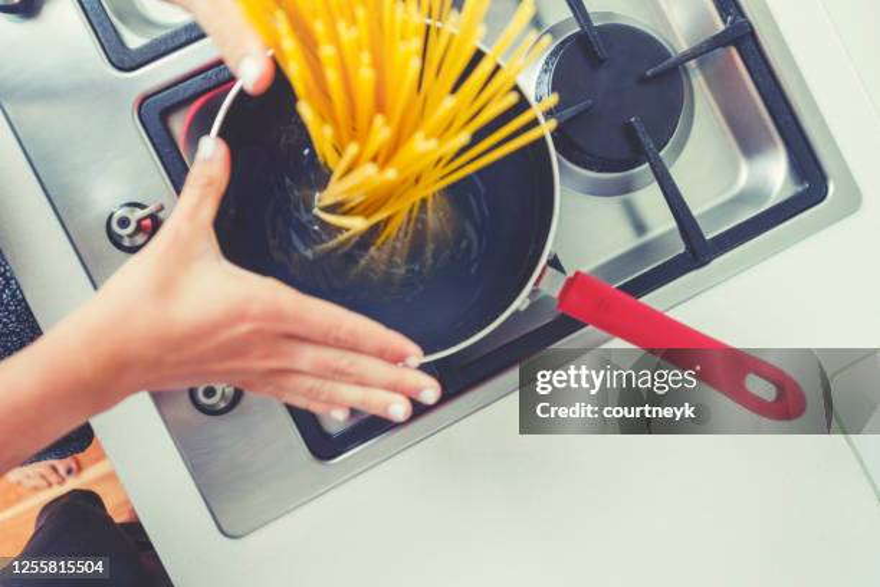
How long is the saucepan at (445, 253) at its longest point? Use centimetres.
35.3 cm
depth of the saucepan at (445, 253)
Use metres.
0.616 m
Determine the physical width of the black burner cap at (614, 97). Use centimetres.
8.8 cm
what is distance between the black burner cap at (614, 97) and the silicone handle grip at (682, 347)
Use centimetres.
15.4 cm
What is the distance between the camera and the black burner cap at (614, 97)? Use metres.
0.666 m
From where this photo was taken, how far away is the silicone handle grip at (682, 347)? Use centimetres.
63.4 cm
